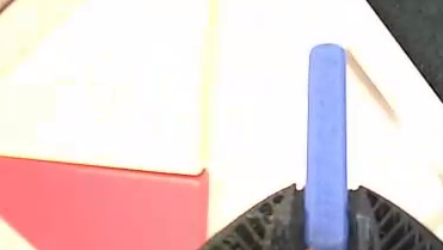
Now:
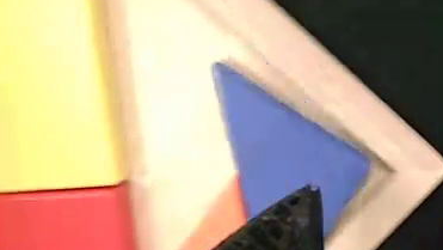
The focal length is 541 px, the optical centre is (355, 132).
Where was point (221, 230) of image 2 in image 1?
hidden
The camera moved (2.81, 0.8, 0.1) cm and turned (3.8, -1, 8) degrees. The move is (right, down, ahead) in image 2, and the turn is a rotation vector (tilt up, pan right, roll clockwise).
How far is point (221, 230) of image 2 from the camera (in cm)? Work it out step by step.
Match in image 1: hidden, so can't triangulate
Estimated depth ≈ 14.8 cm
